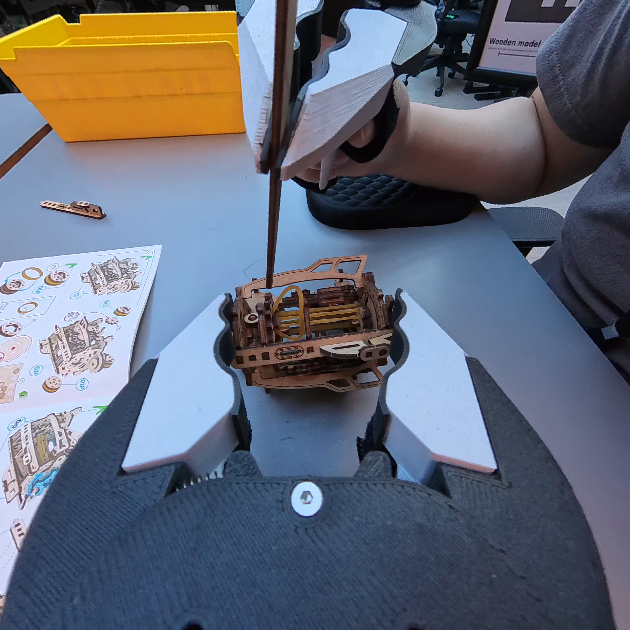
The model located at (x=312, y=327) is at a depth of 14 cm.
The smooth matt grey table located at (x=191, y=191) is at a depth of 32 cm.
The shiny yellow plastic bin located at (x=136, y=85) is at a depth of 34 cm.
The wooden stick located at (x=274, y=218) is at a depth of 10 cm.
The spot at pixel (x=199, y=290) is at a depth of 23 cm.
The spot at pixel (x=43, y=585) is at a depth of 4 cm.
